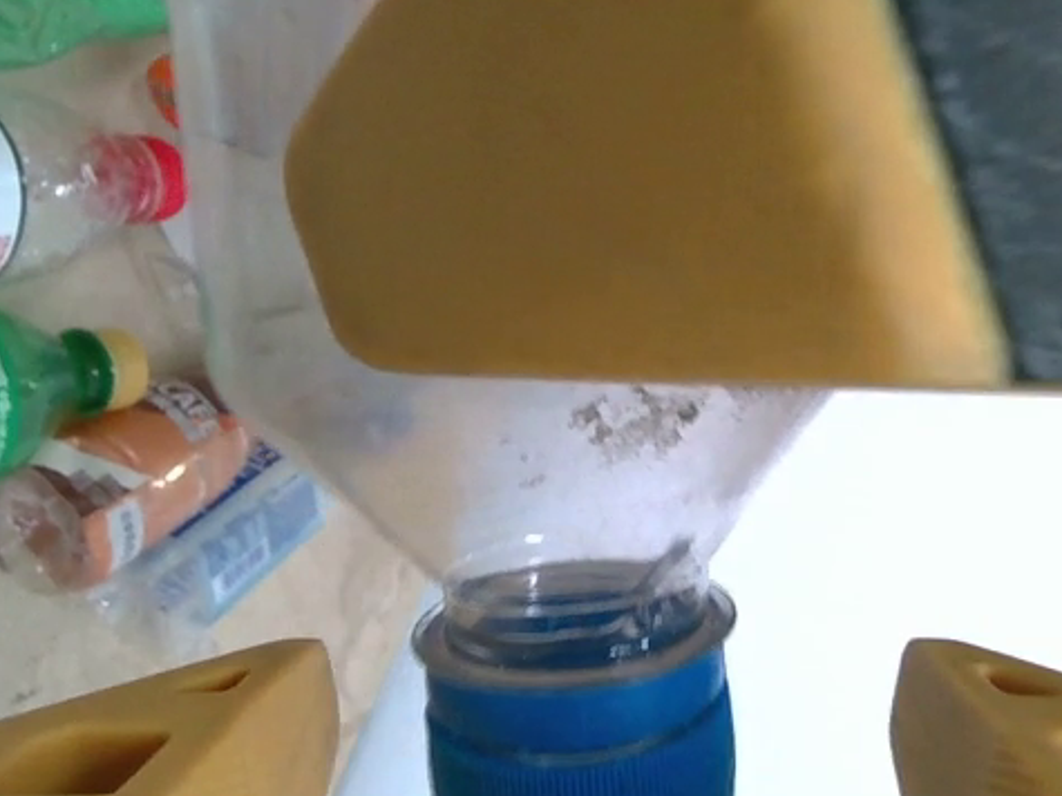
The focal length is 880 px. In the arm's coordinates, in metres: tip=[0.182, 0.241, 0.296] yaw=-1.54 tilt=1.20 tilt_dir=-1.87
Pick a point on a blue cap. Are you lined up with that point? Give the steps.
Blue cap: at (591, 790)
Spot straight below the gripper: (613, 676)
Gap right in the image ≈ -0.014 m
Gap up in the image ≈ 0.008 m (measured in the arm's xy plane; from this camera angle, the point appears below the landing spot)
Image right, in the arm's axes = (cos(yaw), sin(yaw)) = (cos(-1.54), sin(-1.54)) = (0.031, -1.000)
Image up, in the arm's axes = (-sin(yaw), cos(yaw)) = (1.000, 0.031)
Move = gap right · image right + gap up · image up = -0.014 · (0.031, -1.000) + 0.008 · (1.000, 0.031) = (0.008, 0.014) m
Target = tip + move = (0.182, 0.241) + (0.008, 0.014) = (0.190, 0.255) m
Distance to move = √(0.008² + 0.014²) = 0.016 m
Lined up (within 0.02 m)? 0.016 < 0.02, so yes
